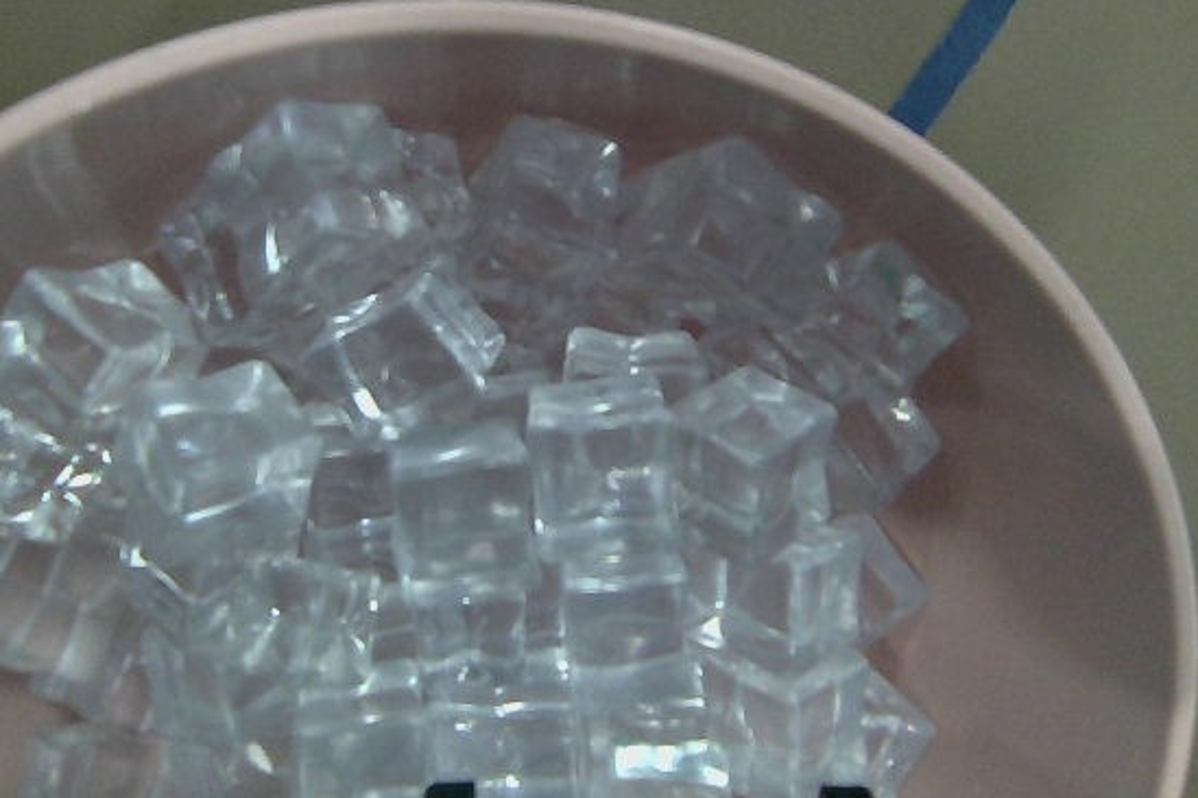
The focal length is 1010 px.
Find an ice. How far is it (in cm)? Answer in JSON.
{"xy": [81, 336], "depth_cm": 15.2}
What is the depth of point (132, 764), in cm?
18.1
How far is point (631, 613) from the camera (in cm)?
16.4
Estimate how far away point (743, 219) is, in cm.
15.2
